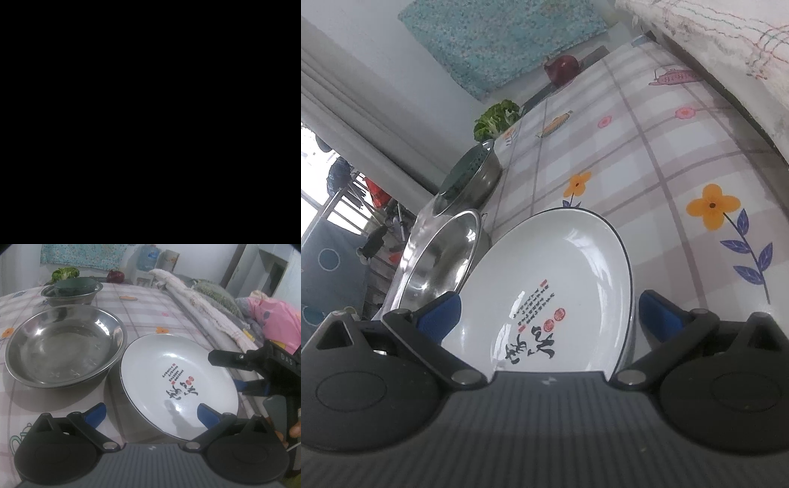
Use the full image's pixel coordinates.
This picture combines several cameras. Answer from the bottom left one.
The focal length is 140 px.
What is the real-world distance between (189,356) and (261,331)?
1.836ft

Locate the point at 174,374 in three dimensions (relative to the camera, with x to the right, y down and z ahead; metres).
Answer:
(0.035, 0.004, 0.211)

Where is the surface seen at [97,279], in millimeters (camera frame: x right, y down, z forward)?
(-317, -544, 656)

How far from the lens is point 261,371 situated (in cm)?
11.0

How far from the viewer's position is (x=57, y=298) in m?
0.216

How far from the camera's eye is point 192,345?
23.5 cm

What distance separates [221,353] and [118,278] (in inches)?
26.64

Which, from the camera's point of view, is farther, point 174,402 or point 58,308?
point 58,308

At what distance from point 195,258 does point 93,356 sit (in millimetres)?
2362

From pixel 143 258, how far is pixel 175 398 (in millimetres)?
1970

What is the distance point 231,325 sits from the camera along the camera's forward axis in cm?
36.9

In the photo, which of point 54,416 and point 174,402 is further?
point 174,402

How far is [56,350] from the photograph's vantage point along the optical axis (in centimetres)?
18.3

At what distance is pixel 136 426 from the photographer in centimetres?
15.3

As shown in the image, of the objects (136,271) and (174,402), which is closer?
(174,402)

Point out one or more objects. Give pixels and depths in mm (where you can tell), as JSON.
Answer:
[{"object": "plate", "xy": [179, 379], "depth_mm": 209}, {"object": "big bowl", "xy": [64, 349], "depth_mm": 189}, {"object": "tablecloth", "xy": [143, 308], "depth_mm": 372}, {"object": "matt dark green bowl", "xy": [75, 286]}]

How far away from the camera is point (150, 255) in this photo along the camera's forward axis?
1363 mm

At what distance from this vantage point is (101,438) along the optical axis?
65 millimetres
